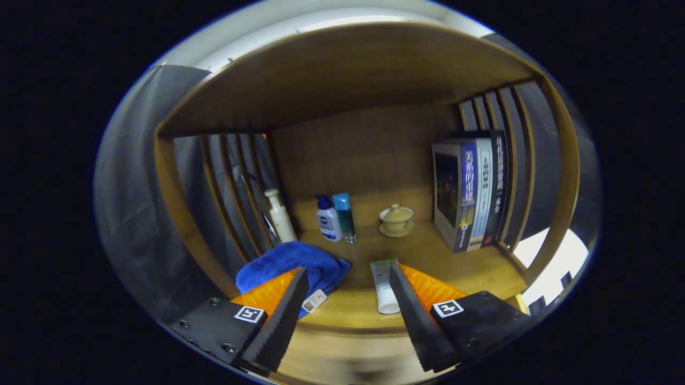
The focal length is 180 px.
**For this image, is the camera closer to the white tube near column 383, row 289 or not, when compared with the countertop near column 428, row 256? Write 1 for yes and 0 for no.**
1

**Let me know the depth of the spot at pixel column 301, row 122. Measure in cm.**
43.3

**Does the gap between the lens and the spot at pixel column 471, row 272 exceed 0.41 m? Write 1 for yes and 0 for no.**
0

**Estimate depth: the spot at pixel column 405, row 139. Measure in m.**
0.417

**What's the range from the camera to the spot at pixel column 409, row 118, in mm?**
394

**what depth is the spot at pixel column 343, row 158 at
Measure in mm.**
463

